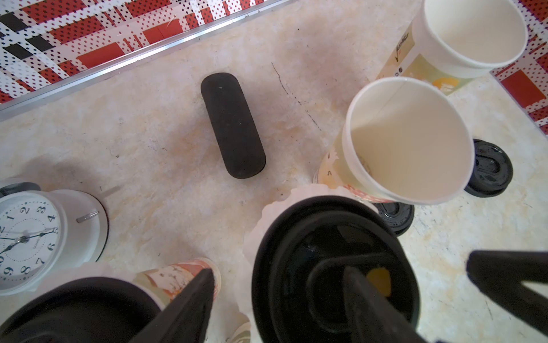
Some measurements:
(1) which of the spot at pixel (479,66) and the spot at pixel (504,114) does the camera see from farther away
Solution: the spot at pixel (504,114)
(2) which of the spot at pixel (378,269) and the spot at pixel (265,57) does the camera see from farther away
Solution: the spot at pixel (265,57)
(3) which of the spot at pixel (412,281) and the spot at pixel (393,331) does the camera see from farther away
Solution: the spot at pixel (412,281)
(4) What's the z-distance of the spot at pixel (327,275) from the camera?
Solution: 0.092m
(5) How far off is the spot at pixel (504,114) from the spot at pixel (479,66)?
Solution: 0.314m
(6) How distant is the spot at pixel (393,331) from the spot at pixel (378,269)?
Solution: 0.037m
